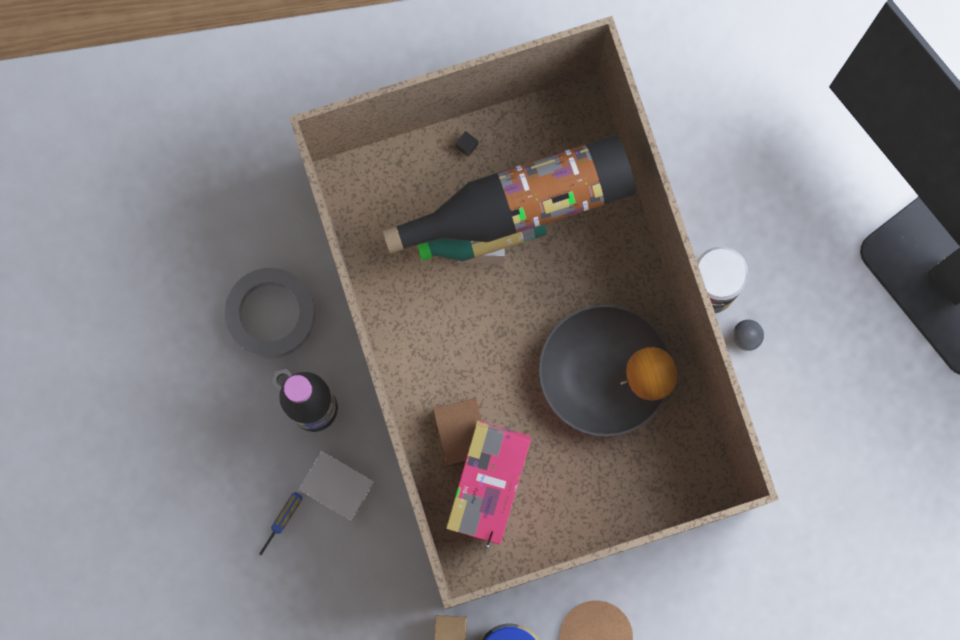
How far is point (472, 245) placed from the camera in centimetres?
240.6

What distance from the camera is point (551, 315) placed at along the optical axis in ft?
8.230

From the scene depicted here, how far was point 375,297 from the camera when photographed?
8.241 feet

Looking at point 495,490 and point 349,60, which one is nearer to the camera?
point 495,490

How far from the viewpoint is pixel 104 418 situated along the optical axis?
8.178ft

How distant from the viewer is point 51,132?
2545mm

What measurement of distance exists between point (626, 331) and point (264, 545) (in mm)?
525

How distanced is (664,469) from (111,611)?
0.710 m

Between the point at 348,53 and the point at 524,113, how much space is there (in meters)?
0.241

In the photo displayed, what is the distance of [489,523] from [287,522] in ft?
0.875

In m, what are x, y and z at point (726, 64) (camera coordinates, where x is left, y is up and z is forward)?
(-0.318, 0.330, 2.558)

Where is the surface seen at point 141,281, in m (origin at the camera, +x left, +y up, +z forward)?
(0.430, 0.049, 2.518)

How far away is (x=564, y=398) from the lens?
2.480m

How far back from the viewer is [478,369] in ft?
8.198

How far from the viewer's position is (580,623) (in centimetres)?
245.3
